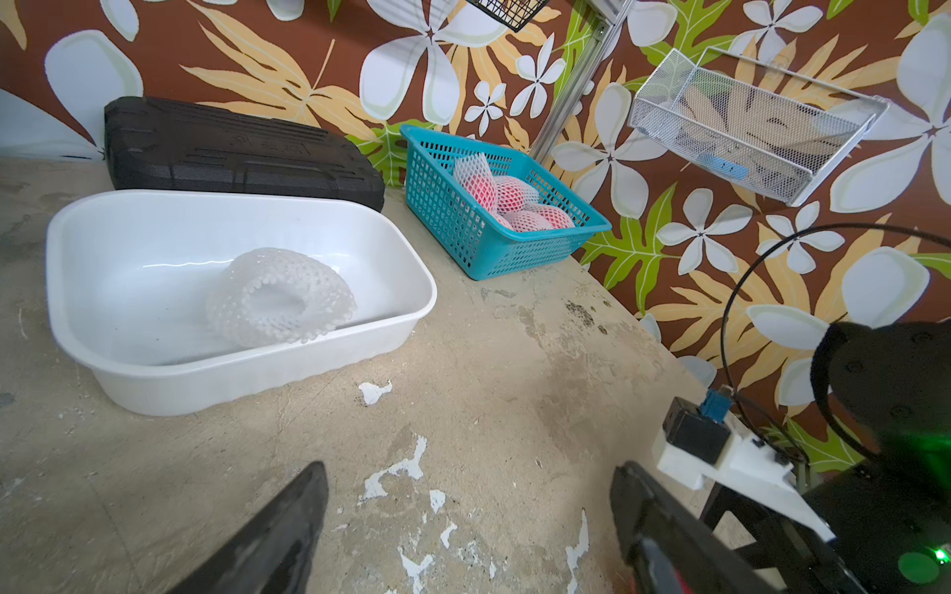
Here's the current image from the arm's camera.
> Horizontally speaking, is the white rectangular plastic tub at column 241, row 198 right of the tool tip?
nope
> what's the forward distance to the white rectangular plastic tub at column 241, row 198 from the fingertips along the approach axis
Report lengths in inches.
9.1in
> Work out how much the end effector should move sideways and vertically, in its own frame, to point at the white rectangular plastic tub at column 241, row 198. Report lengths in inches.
7.9in to the left, 1.0in up
